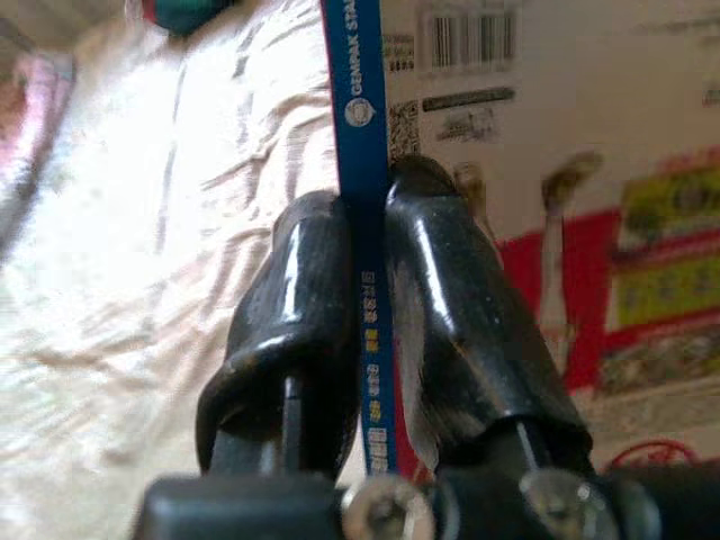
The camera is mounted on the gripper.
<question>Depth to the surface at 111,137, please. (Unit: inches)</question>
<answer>31.2in.</answer>
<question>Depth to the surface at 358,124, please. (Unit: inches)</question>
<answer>3.1in.</answer>
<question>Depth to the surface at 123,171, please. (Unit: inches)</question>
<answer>27.7in.</answer>
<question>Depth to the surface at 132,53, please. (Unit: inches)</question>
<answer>38.9in.</answer>
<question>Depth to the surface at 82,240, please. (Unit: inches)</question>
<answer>25.3in.</answer>
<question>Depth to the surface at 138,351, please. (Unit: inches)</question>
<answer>17.9in.</answer>
